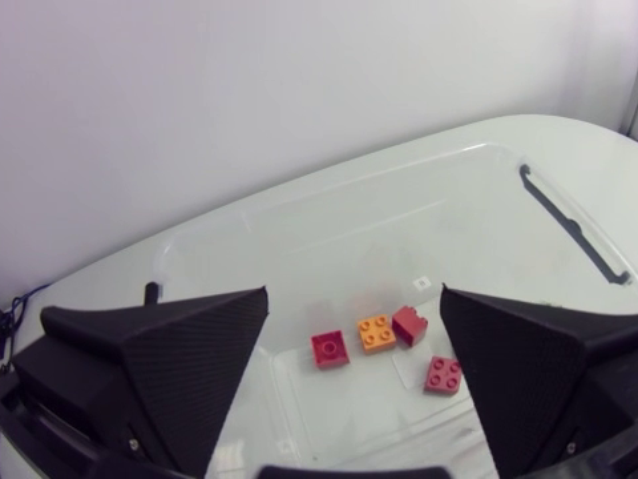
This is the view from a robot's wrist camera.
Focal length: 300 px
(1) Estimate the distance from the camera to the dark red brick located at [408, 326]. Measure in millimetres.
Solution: 274
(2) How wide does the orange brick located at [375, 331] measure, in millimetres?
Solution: 33
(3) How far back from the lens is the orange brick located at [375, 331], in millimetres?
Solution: 283
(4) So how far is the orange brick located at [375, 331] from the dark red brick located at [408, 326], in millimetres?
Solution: 34
